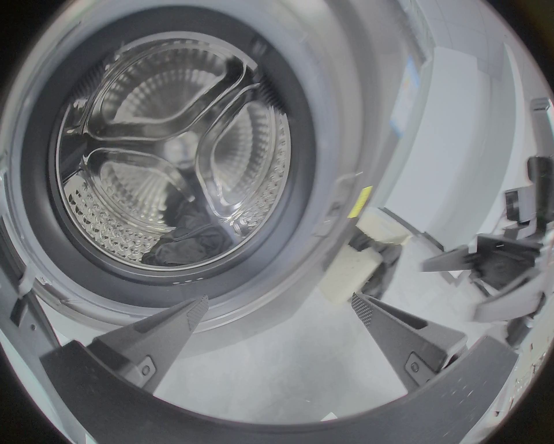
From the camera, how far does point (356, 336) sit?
0.464m

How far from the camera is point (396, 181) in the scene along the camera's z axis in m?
1.737

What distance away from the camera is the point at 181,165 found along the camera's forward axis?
31.0 cm

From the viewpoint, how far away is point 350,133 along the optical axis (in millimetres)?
137

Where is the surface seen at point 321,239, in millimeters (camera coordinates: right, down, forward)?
(70, 29, 230)

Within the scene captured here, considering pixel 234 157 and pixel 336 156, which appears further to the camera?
pixel 234 157

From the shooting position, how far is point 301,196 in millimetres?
175

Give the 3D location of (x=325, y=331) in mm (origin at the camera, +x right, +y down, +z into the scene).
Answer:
(182, 418, 472)

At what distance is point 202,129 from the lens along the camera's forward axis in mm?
286

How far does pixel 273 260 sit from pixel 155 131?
1.162ft

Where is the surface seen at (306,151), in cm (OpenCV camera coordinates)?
(2.9, -6.9, 14.0)

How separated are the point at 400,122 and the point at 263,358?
0.644 meters

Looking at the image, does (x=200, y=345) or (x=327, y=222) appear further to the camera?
(x=200, y=345)

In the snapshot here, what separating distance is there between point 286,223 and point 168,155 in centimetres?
31.4

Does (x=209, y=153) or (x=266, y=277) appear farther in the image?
(x=209, y=153)

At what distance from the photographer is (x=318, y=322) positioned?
0.502 metres

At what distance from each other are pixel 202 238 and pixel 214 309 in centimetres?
16.8

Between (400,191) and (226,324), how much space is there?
2.444m

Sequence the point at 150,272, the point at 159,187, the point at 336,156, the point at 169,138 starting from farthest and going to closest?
the point at 159,187 → the point at 169,138 → the point at 150,272 → the point at 336,156

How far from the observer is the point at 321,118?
0.109m

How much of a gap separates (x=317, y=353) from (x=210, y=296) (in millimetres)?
461

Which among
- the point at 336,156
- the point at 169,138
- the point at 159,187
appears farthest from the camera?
the point at 159,187

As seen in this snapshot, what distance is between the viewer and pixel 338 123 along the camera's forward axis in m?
0.124
